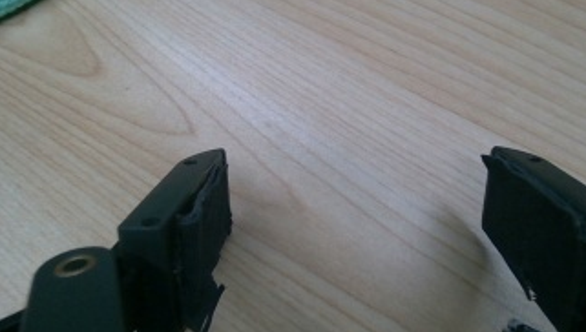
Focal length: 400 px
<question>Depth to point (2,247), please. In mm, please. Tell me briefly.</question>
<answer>The camera is separated from point (2,247) by 118 mm.</answer>
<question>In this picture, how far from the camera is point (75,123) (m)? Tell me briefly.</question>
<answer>Point (75,123) sits 0.133 m from the camera.</answer>
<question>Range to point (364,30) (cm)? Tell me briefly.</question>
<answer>The range from the camera to point (364,30) is 14.6 cm.</answer>
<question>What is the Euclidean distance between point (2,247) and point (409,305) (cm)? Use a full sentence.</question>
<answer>The actual distance between point (2,247) and point (409,305) is close to 11.4 cm.</answer>
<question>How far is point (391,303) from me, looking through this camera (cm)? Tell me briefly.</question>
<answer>Point (391,303) is at a depth of 11.0 cm.</answer>
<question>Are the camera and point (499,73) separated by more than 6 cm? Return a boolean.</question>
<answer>True</answer>
